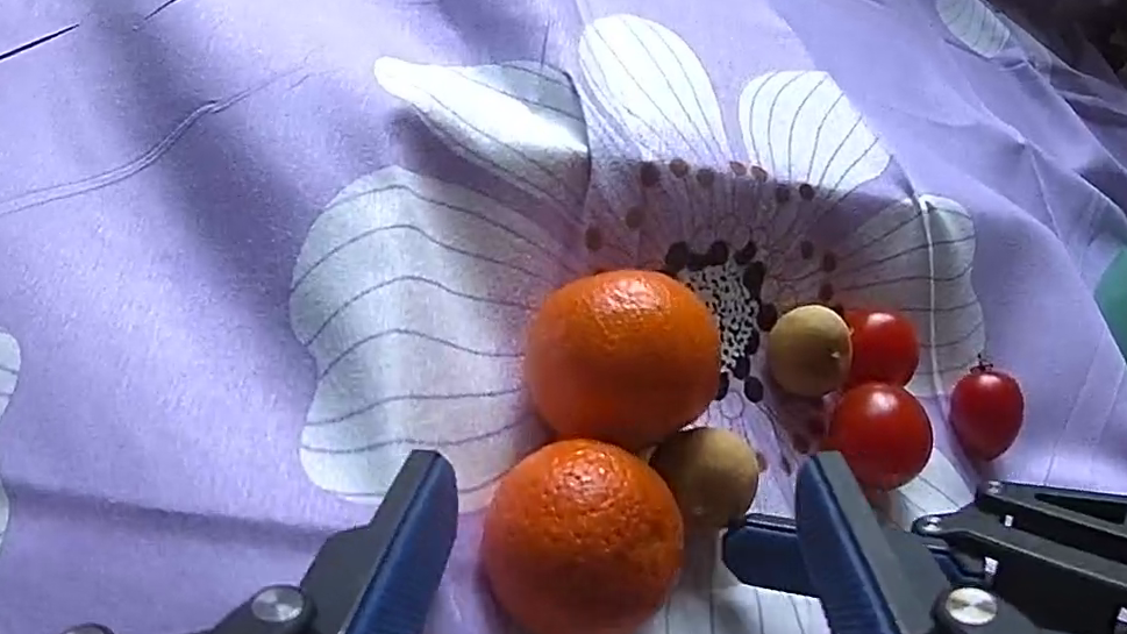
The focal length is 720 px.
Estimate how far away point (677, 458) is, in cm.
16.2
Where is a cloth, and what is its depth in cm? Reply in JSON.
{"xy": [114, 232], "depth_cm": 14.3}
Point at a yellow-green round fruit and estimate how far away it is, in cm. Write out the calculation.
Location: (806, 347)
Edge pixels: (808, 305), (808, 396)
Size in the image = 396 - 305 = 91 px
Physical size ≈ 2.6 cm
Distance = focal length * physical size / size in the image = 720 * 2.6 / 91 = 20.6 cm
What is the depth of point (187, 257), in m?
0.147
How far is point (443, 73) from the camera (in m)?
0.199
